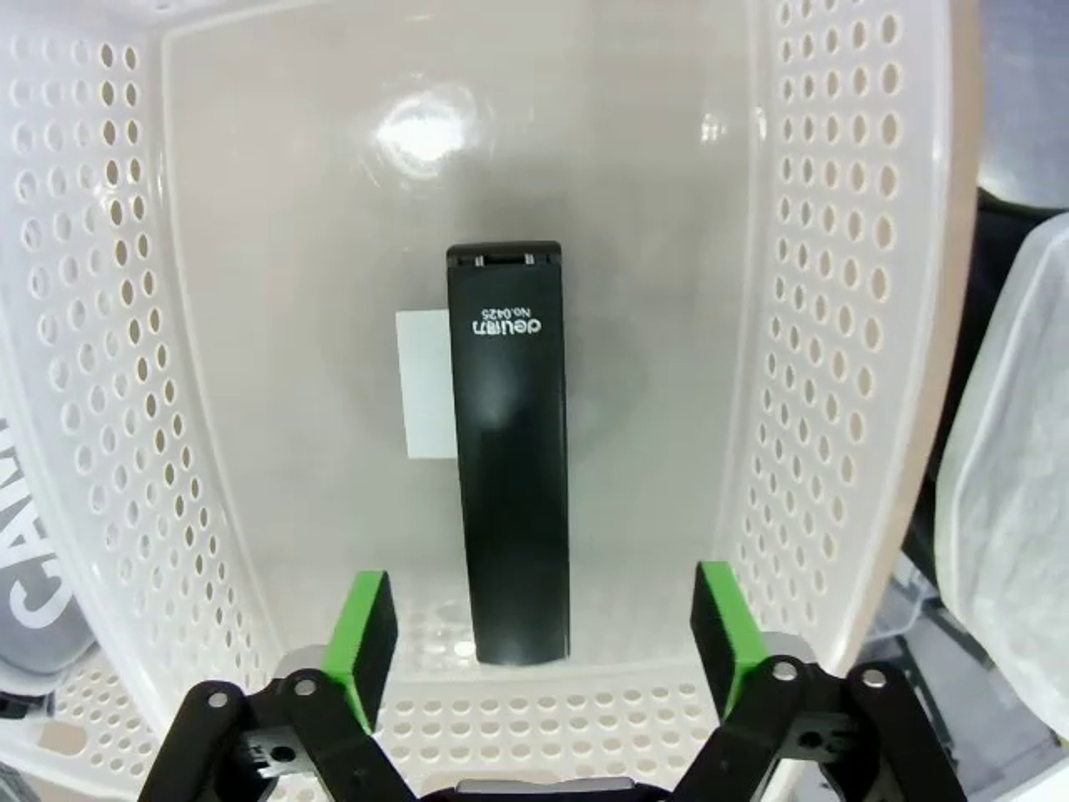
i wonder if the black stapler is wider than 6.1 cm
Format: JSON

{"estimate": false}

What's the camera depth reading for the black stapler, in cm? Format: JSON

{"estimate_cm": 15.1}

